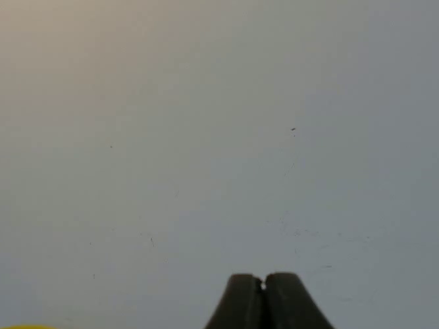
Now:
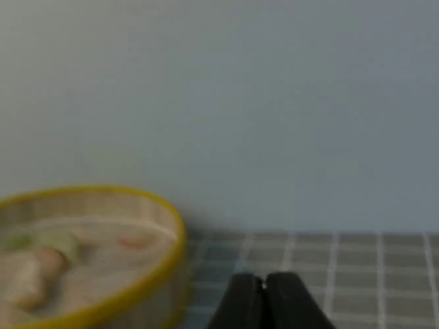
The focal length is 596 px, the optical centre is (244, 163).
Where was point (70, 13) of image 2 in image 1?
[254, 244]
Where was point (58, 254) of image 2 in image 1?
out of view
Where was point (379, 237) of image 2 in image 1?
out of view
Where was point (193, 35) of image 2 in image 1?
[355, 279]
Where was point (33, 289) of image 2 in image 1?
out of view
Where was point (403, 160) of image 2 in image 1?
out of view
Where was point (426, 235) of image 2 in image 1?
out of view
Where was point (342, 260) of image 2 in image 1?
out of view
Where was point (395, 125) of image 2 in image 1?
out of view
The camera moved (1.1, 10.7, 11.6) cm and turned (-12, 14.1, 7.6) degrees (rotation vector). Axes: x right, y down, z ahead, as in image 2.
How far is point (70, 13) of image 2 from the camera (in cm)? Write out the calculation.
Match in image 1: (254, 244)
Lens distortion: small
Without the rotation = (254, 244) rotated by (12, -14.1, -7.6) degrees = (108, 127)
Parallax in y = 127 - 13 = 114 px
Pixels from centre = 127 - 163 = -36 px
Depth = (focal length * move down - pixels from centre * move ahead) / parallax = (596 * 10.7 - (-36) * 11.6) / 114 = (6377.2 - (-417.6)) / 114 = 6794.8 / 114 = 59.6 cm
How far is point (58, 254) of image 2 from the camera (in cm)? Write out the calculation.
Match in image 1: out of view, so can't triangulate
Estimated depth ≈ 58.6 cm
